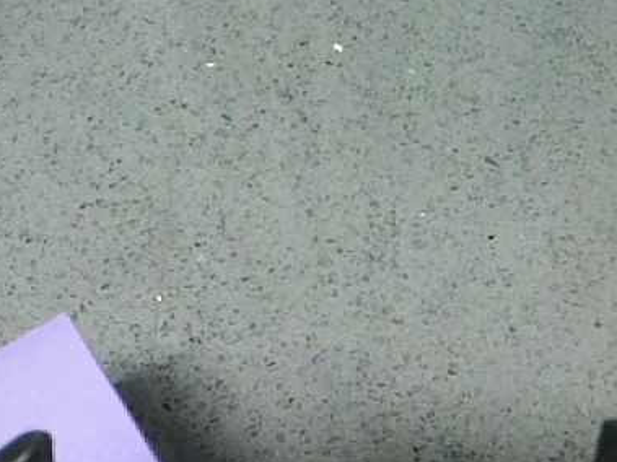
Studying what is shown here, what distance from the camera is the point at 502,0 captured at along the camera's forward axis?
1.154 ft

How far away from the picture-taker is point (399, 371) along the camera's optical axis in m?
0.27

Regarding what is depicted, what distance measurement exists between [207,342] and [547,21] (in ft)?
0.66

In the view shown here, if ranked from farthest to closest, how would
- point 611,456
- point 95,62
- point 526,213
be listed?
point 95,62, point 526,213, point 611,456

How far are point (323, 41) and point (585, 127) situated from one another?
11.2cm

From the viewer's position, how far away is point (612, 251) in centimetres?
29.3

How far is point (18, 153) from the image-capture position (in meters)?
0.31

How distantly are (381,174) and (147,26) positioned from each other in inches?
4.71

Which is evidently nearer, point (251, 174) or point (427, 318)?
point (427, 318)

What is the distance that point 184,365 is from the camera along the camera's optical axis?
27.0 cm

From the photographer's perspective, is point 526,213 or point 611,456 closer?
point 611,456

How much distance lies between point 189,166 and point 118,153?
0.03m

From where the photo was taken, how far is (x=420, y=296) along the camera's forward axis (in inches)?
11.17

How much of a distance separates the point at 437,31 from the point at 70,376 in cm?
21.6

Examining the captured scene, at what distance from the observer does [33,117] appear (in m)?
0.32

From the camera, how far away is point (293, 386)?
26.7 cm

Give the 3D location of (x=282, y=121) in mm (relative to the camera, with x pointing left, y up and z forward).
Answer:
(10, 43, 320)

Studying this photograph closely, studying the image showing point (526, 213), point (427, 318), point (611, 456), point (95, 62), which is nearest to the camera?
point (611, 456)

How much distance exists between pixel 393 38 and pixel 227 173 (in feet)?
0.31

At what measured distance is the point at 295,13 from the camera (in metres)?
0.35

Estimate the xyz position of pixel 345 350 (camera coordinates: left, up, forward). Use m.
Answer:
(-0.013, -0.041, 0.274)

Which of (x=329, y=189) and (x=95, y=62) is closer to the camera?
(x=329, y=189)

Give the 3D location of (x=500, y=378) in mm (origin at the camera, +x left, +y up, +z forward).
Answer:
(-65, -50, 269)
